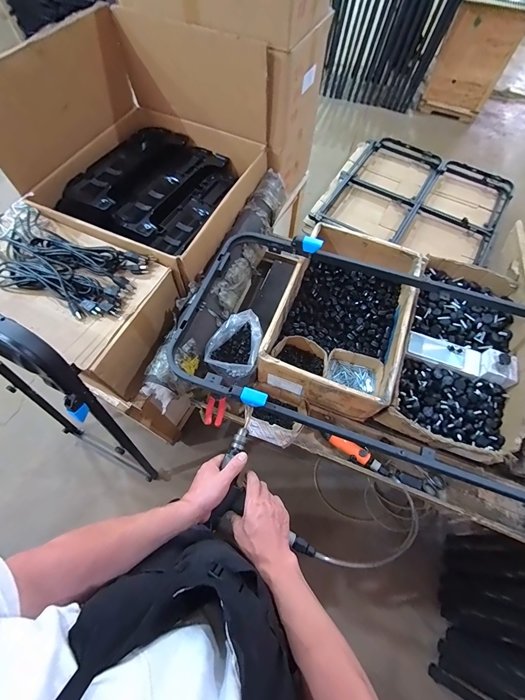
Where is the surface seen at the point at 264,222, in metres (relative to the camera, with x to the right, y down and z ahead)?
(0.005, -0.413, 0.990)

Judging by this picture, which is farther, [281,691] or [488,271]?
[488,271]

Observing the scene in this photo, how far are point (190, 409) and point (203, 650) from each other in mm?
1177

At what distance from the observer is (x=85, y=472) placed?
4.864ft

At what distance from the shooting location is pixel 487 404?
0.85m

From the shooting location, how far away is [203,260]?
90.0 centimetres

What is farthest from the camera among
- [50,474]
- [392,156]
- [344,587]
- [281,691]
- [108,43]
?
[392,156]

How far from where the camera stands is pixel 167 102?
1159mm

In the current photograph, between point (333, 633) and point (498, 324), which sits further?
point (498, 324)

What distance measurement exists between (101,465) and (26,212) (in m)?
1.14

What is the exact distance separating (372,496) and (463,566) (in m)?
0.47

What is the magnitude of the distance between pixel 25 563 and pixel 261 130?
4.005 feet

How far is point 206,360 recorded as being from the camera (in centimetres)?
80.5

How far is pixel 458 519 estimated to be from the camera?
1.41 metres

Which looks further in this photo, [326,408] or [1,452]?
[1,452]

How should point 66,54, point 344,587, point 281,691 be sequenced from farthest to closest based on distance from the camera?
point 344,587 > point 66,54 > point 281,691

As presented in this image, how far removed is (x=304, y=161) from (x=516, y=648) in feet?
6.66

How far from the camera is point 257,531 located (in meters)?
0.53

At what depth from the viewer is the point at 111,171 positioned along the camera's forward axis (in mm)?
1000

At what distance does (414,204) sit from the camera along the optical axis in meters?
2.02

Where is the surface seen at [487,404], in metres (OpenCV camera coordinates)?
(0.625, 0.153, 0.848)

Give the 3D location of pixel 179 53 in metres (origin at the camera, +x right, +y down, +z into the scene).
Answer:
(-0.257, -0.920, 0.948)

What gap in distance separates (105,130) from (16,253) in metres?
0.54
